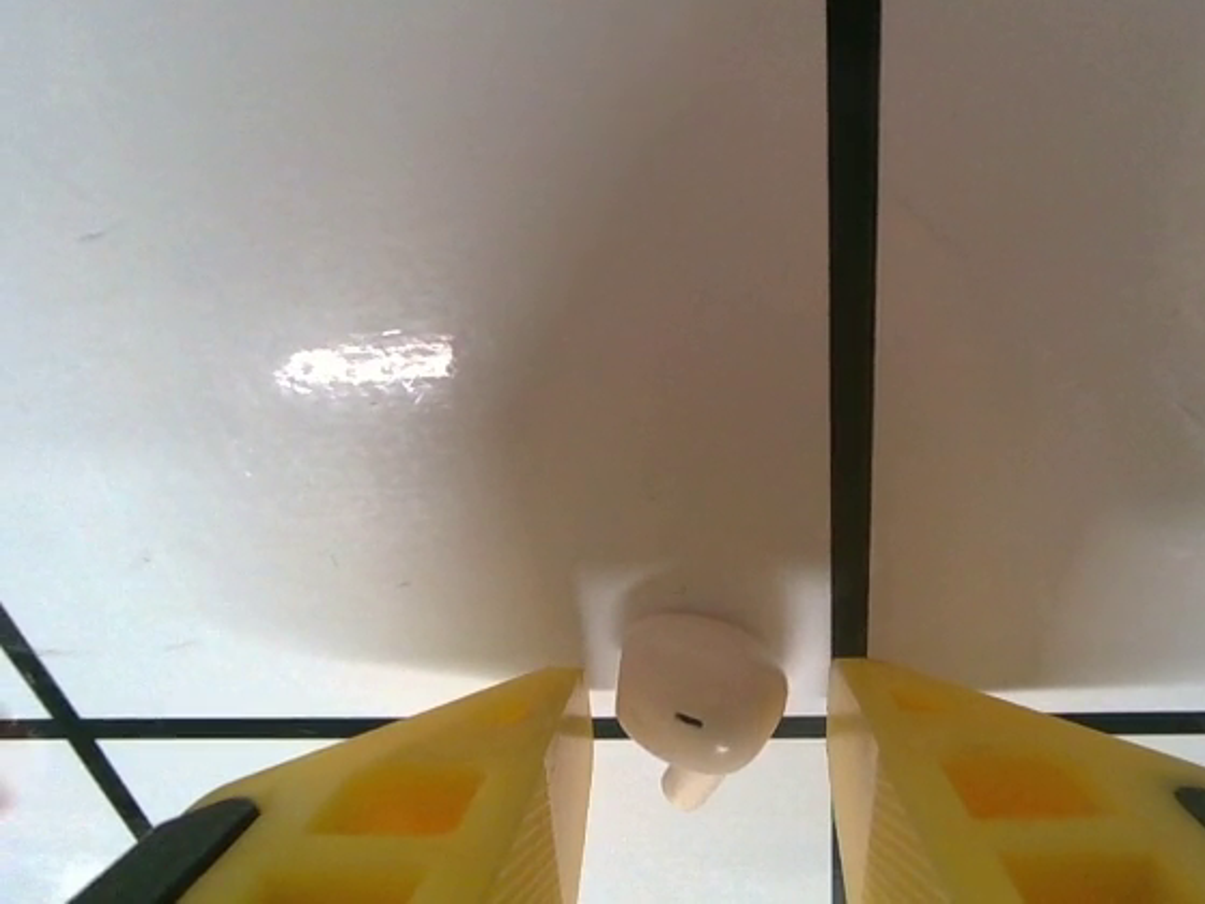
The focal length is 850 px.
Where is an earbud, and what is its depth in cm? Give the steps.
Pixel: (700, 689)
Endpoints: (631, 627), (748, 761)
Span in the image = sqrt((748 - 631)^2 + (761 - 627)^2) = 178 px
Physical span ≈ 1.9 cm
Distance from the camera = focal length * physical span / span in the image = 850 * 1.9 / 178 = 9.1 cm
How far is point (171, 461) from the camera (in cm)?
8.6
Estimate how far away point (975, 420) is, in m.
0.08
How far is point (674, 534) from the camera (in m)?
0.09
